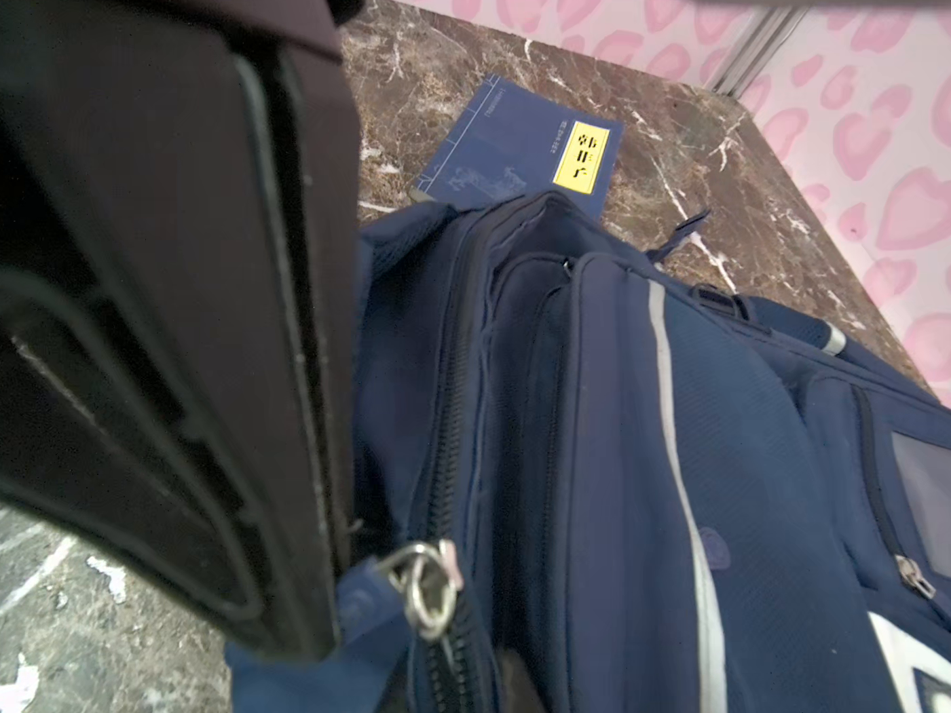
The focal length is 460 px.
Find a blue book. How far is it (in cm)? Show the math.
Position in the image: (520, 144)
Opposite edges: (447, 135), (610, 180)
Size in the image = √((610 − 447)² + (180 − 135)²) = 169 px
Physical size ≈ 13.2 cm
Distance = focal length × physical size ÷ size in the image = 460 × 13.2 ÷ 169 = 35.9 cm
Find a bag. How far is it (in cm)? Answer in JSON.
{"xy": [733, 574], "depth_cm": 17.3}
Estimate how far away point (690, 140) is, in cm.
48.7
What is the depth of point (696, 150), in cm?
48.0
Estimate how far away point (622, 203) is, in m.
0.394
